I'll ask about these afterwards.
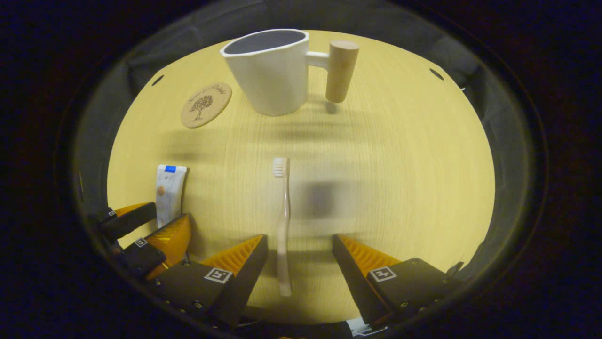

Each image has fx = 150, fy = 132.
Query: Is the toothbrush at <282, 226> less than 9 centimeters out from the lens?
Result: No
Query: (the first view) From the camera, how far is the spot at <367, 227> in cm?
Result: Approx. 15 centimeters
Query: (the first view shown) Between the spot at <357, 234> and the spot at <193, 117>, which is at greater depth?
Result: The spot at <193, 117>
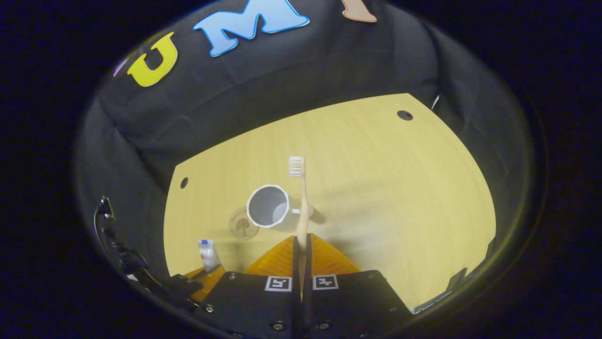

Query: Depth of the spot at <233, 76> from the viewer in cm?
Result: Approx. 40 centimeters
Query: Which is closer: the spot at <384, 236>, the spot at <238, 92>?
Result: The spot at <384, 236>
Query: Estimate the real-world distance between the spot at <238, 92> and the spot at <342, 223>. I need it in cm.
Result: Approx. 61 centimeters
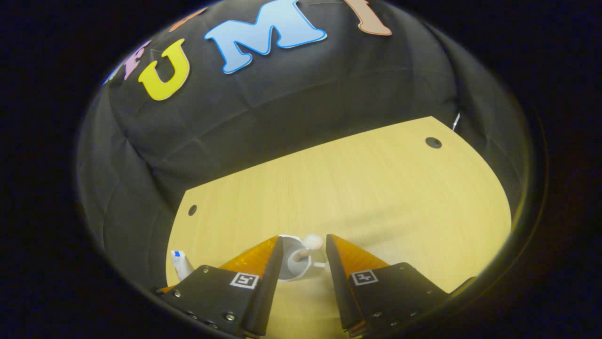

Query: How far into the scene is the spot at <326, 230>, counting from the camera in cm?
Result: Approx. 28 centimeters
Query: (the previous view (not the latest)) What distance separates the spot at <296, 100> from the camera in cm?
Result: Approx. 53 centimeters
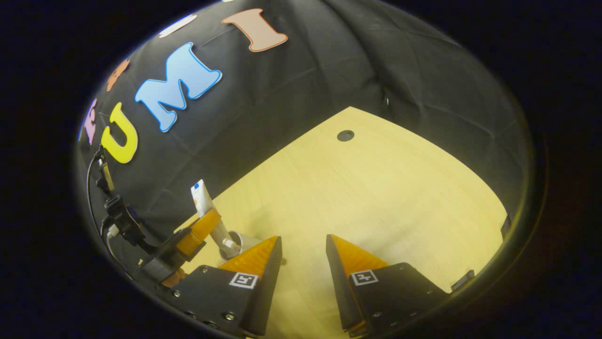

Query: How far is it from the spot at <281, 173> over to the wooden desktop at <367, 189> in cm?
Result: Approx. 26 centimeters
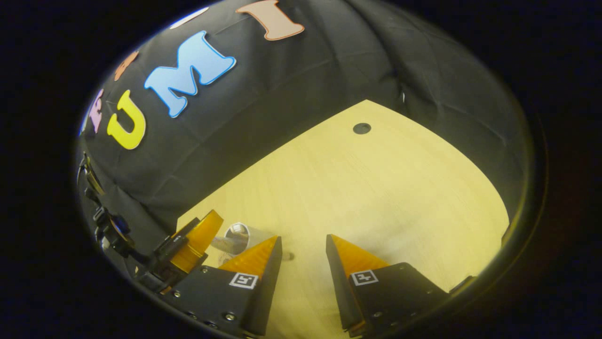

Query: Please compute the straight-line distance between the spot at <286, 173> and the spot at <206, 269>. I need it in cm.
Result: Approx. 39 centimeters
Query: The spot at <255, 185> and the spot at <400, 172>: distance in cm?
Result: Approx. 41 centimeters
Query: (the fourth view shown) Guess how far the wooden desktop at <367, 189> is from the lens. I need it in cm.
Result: Approx. 30 centimeters
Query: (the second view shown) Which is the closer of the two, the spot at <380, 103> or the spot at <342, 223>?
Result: The spot at <342, 223>
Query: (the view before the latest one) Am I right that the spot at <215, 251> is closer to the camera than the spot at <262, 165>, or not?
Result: Yes
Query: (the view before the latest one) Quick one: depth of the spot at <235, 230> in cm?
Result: Approx. 42 centimeters
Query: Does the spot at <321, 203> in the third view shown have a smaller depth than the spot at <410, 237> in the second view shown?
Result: No
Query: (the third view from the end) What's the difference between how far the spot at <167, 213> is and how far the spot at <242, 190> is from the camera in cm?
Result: Approx. 47 centimeters
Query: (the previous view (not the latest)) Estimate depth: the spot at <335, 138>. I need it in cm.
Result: Approx. 45 centimeters
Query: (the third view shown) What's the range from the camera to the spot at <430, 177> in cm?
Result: Approx. 25 centimeters
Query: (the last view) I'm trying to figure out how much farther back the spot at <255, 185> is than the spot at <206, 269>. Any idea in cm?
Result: Approx. 41 centimeters
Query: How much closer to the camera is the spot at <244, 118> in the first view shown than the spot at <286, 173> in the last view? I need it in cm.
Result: 28 centimeters
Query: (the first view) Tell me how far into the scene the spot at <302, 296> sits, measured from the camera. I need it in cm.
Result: Approx. 14 centimeters
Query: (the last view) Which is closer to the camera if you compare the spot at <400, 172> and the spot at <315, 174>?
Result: The spot at <400, 172>
